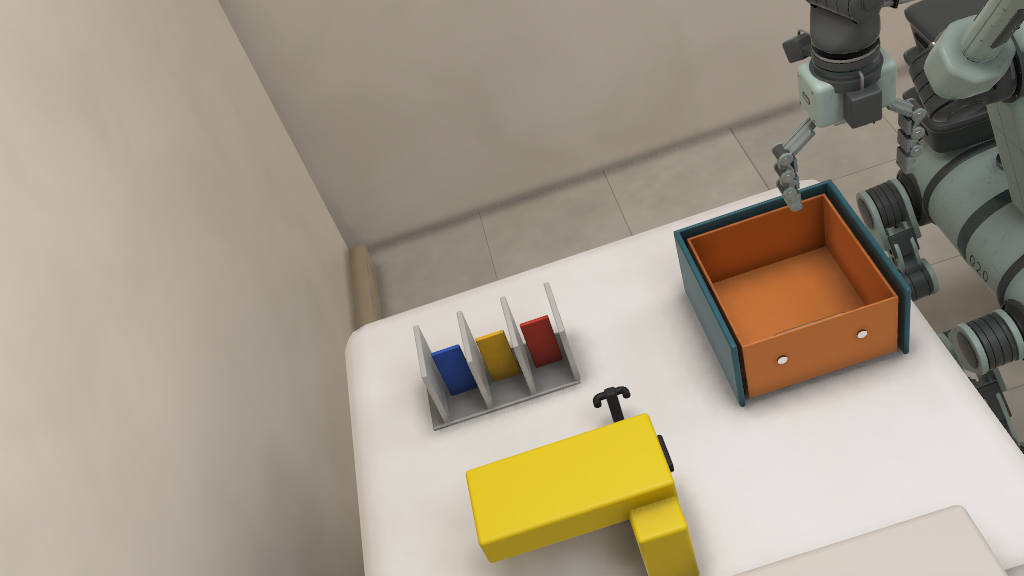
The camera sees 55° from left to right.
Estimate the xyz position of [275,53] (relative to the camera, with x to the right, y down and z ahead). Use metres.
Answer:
(-0.610, -0.605, 2.521)

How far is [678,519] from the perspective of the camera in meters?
1.02

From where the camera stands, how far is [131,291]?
52.32 inches

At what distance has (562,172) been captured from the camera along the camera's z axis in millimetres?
2950

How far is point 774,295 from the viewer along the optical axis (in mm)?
1321

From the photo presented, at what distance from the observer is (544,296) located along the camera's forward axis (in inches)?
57.19

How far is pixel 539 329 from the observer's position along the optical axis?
4.273 ft

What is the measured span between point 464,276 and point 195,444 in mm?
1491

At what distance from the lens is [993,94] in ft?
4.54

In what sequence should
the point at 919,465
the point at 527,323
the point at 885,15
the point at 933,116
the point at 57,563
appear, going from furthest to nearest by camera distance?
the point at 885,15, the point at 933,116, the point at 527,323, the point at 919,465, the point at 57,563

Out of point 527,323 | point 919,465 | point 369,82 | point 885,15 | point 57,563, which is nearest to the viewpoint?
point 57,563

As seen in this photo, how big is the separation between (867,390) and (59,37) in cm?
118.2

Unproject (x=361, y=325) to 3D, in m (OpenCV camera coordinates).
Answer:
(-0.407, 0.101, 2.644)

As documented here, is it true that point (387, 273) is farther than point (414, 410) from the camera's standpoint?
Yes

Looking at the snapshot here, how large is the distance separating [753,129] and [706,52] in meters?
0.30

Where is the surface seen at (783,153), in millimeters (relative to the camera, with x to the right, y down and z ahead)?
(282, -140, 1016)

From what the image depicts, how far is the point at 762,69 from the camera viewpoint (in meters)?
2.84

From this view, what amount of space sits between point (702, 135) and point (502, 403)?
6.038 ft

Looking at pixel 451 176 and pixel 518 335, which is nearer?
pixel 518 335

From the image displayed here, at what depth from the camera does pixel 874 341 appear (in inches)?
46.98

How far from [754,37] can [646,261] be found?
5.091 feet

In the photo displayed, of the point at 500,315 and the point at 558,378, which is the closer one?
the point at 558,378

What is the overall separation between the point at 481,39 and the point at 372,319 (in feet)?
2.64
